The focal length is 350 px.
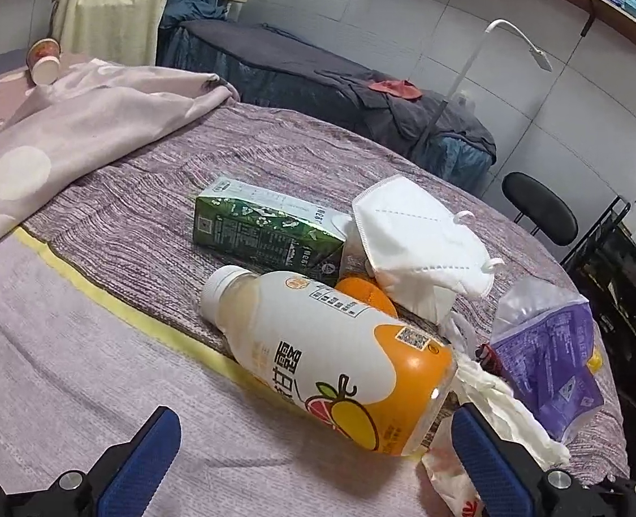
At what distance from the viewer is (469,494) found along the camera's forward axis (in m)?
0.132

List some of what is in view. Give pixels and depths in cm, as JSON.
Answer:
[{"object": "white face mask", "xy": [418, 243], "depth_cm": 23.2}, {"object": "juice bottle", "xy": [333, 362], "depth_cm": 14.0}, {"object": "bedspread", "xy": [33, 384], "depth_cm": 14.1}, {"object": "green carton", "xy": [260, 232], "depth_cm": 25.1}]

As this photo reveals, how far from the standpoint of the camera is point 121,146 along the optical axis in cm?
33.9

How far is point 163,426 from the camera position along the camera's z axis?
0.095 metres

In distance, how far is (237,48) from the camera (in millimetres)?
1203

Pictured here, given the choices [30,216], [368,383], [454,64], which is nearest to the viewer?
[368,383]

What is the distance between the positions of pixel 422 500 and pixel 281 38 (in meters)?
1.836

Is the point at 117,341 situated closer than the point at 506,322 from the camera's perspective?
Yes

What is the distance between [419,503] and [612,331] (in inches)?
33.98

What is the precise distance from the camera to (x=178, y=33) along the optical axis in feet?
4.731

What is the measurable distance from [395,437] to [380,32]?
187.2 centimetres

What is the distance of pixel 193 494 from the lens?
12.9 cm

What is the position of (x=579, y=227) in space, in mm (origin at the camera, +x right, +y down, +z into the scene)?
(979, -160, 1041)

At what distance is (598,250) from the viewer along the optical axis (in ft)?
2.151

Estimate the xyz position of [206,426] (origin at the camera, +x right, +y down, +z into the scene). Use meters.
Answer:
(-0.059, 0.085, 0.159)

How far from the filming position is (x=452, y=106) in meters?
1.060

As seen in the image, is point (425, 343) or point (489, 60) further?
point (489, 60)

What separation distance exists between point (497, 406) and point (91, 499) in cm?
22.8
